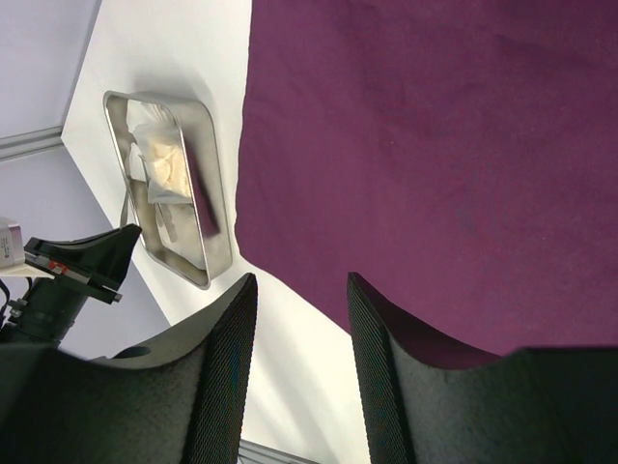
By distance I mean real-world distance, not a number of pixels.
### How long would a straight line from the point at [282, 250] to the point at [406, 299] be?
14.5 cm

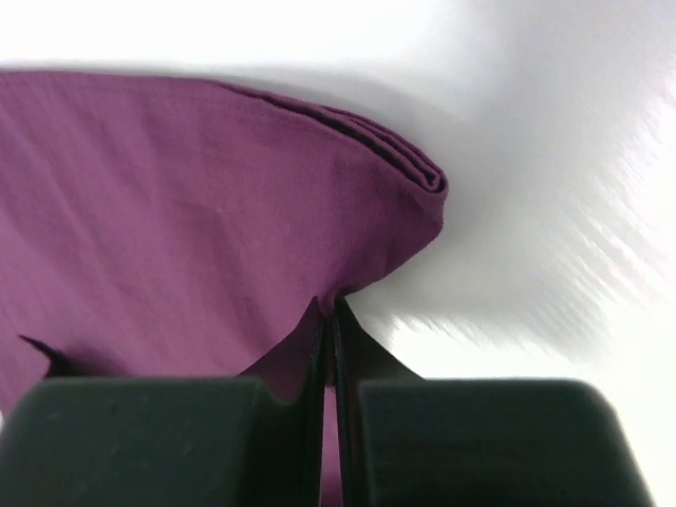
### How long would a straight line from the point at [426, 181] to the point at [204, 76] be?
8.5 cm

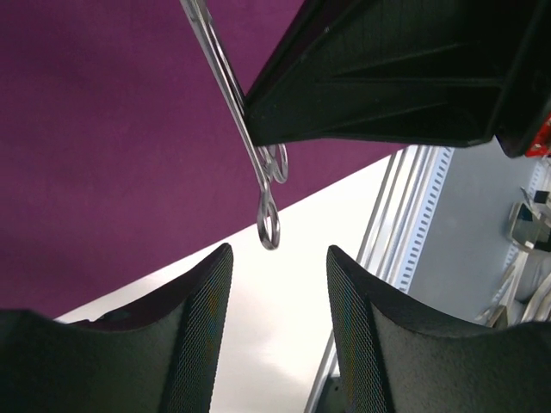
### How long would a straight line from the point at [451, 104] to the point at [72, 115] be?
24.4 cm

